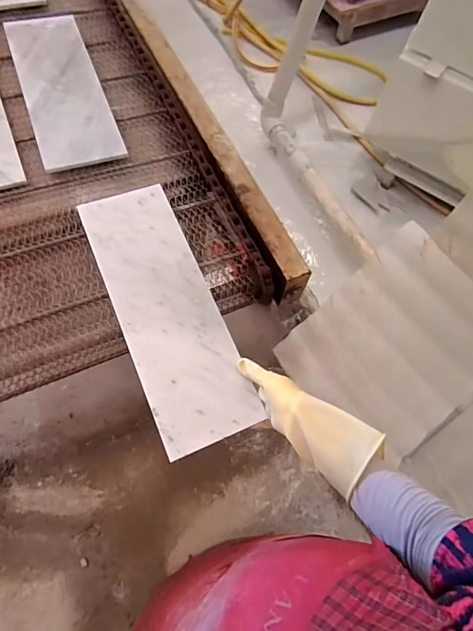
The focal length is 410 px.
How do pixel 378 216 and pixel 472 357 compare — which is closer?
pixel 472 357

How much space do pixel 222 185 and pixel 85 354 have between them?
41.9 cm

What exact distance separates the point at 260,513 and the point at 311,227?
130.4 centimetres

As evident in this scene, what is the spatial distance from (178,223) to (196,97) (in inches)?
14.89

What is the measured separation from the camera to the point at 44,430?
4.285ft

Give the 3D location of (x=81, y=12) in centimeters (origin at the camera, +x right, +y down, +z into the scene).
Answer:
(-40.3, -78.8, 106.3)

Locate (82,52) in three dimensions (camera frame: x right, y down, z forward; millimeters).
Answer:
(-360, -613, 954)

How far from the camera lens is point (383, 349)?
136.1 cm

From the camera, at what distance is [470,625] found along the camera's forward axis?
0.221 meters

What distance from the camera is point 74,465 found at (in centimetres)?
124.6

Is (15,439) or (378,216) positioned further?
(378,216)

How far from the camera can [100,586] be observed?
3.678ft

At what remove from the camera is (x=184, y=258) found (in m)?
0.716

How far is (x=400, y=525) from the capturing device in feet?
1.392

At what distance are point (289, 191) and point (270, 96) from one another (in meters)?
0.491

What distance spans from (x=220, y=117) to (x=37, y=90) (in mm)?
1678

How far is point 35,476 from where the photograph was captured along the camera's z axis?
122.2 centimetres

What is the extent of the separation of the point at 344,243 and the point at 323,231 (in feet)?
0.808

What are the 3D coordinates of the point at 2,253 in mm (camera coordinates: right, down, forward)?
(-406, -108, 710)

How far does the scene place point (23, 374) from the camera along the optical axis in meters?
0.640

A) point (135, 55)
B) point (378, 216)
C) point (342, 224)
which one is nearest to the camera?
point (135, 55)

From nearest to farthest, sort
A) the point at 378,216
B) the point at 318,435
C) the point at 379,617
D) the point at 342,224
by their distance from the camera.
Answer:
the point at 379,617 → the point at 318,435 → the point at 342,224 → the point at 378,216

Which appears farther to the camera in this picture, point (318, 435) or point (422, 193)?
point (422, 193)
